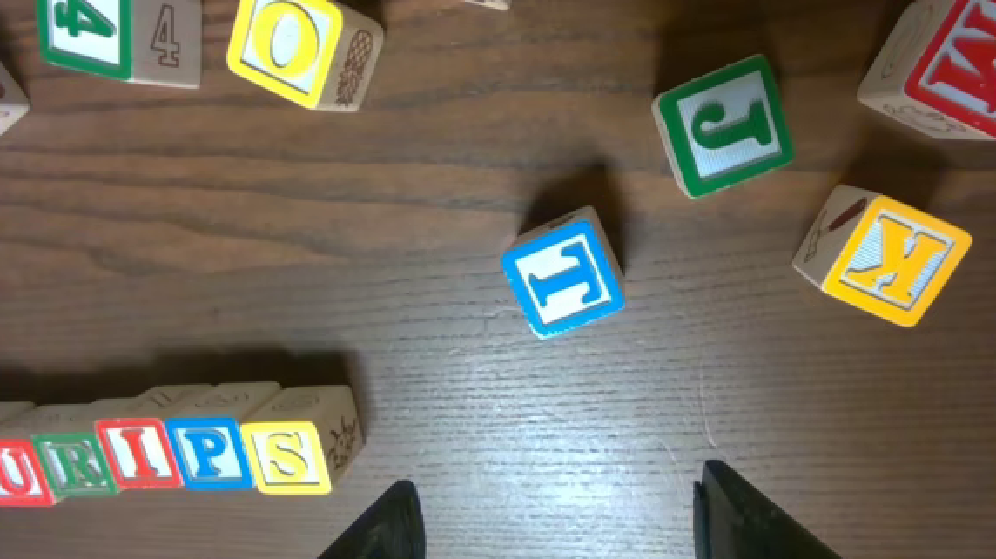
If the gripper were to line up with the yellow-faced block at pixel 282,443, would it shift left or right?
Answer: left
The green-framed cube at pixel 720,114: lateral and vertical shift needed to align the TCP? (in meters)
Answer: right 0.047 and up 0.056
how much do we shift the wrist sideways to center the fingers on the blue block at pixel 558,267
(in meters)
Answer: right 0.004
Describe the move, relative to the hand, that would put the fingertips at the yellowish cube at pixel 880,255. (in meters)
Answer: right 0.094, up 0.020 and forward 0.079
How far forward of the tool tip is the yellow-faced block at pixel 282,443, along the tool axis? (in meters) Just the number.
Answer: 0.091
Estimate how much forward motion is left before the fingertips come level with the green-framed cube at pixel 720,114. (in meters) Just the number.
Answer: 0.088
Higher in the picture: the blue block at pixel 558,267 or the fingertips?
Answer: the blue block at pixel 558,267
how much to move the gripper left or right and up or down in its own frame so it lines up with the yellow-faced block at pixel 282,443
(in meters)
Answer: left 0.094 and down 0.056
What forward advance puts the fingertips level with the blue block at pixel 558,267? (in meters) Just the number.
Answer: 0.089
